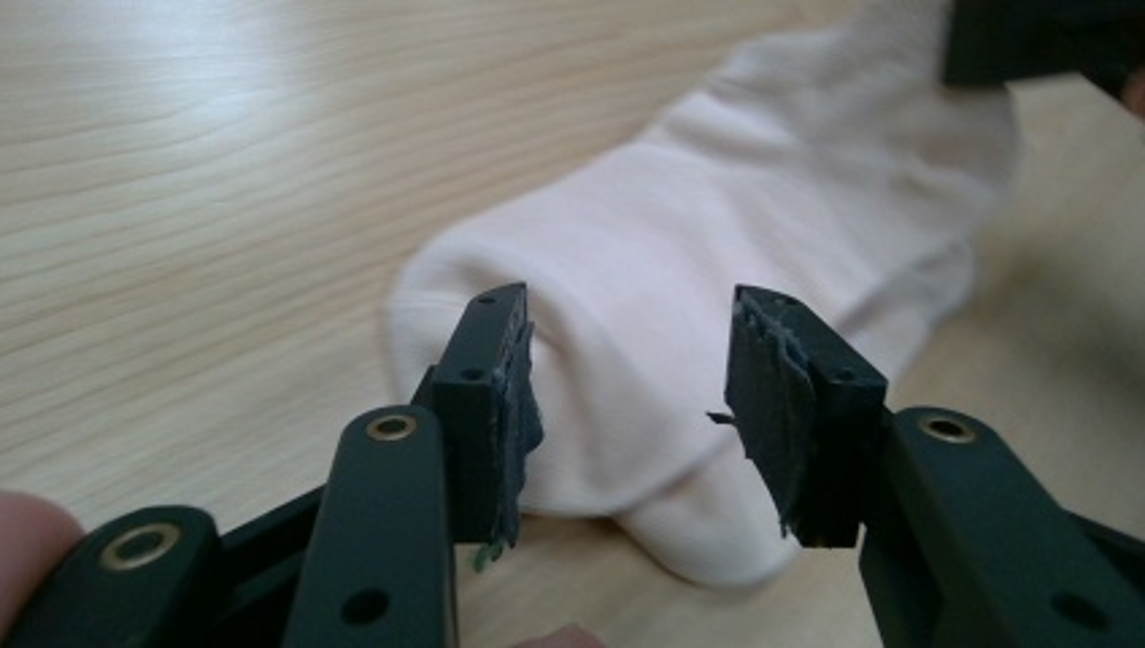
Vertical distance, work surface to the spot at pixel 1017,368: 0 inches
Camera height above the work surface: 5 inches
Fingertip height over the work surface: 1 inch
